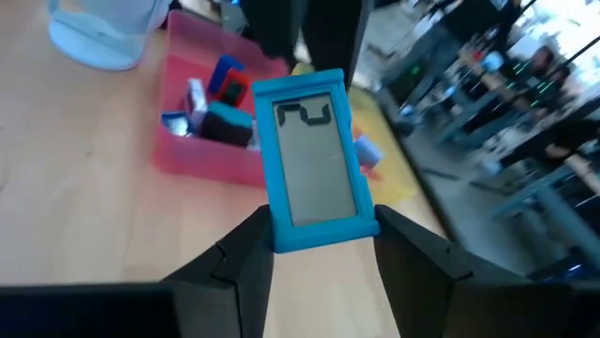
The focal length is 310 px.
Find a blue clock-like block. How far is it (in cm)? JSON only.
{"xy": [323, 83], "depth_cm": 11.3}
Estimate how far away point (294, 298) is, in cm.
32.3
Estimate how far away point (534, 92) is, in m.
3.202
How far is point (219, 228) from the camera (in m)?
0.328
